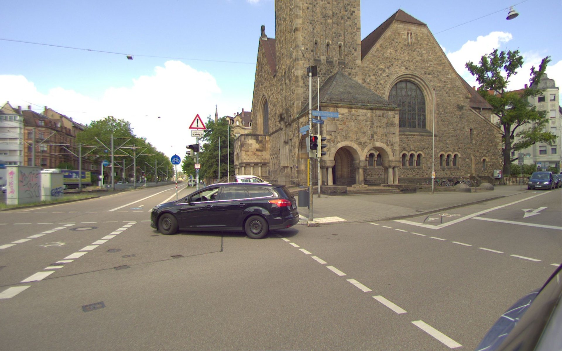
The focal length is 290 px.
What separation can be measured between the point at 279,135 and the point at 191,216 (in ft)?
82.9

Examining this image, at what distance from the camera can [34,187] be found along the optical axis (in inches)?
663

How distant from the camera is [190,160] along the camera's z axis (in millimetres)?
56056

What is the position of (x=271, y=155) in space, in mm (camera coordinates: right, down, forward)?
(-665, -2040, 36037)

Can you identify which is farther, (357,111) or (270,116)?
(270,116)

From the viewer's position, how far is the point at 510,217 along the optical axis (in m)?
10.8

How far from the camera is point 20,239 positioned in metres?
7.59

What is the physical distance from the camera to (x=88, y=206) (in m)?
16.9

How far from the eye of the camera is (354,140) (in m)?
22.6

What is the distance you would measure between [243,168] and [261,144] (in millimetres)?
3742

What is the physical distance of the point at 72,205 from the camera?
685 inches

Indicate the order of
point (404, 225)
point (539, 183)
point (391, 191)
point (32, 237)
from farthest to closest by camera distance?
point (539, 183) > point (391, 191) > point (404, 225) > point (32, 237)

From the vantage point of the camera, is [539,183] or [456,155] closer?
[539,183]

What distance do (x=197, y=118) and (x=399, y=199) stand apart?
1218cm

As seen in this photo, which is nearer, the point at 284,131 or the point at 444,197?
the point at 444,197

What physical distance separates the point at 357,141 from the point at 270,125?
15.8m

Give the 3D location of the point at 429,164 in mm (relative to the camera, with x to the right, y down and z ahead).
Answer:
(17424, -850, 33297)

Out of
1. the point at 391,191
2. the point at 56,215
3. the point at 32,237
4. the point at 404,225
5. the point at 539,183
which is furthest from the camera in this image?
the point at 539,183

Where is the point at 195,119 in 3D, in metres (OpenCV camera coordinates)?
(-3.88, -2.41, 13.86)

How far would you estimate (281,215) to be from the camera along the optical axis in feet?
24.9

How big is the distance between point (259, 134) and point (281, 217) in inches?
1171

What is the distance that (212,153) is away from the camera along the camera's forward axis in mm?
51074

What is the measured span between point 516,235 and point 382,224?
351 cm
